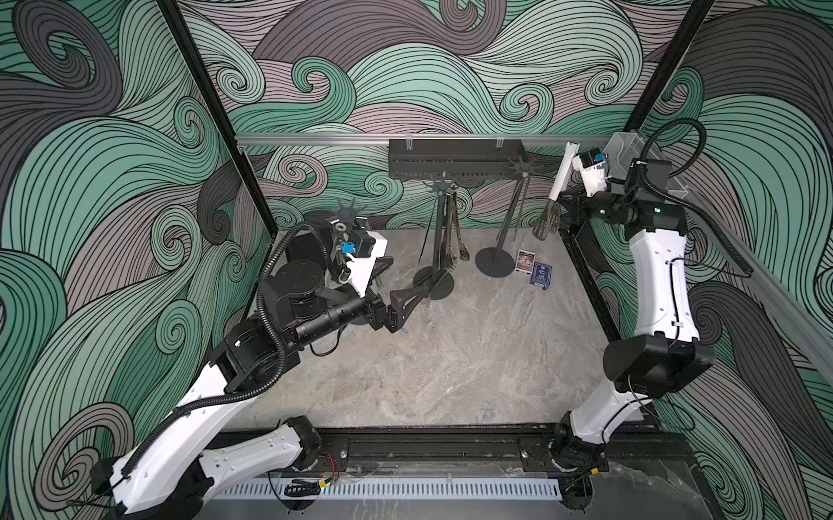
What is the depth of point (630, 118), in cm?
93.6
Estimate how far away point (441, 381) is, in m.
0.86
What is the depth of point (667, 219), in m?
0.52
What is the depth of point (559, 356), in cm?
91.6
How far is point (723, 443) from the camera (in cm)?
68.7
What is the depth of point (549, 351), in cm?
92.2
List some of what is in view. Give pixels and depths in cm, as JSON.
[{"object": "black tipped locking tongs", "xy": [450, 199], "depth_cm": 75.3}, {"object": "blue playing card box", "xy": [541, 275], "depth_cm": 107.7}]
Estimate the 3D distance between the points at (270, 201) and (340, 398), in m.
0.75
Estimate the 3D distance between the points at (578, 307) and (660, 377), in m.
0.56
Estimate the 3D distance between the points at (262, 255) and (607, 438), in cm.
117.0
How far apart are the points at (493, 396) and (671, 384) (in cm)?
44.3
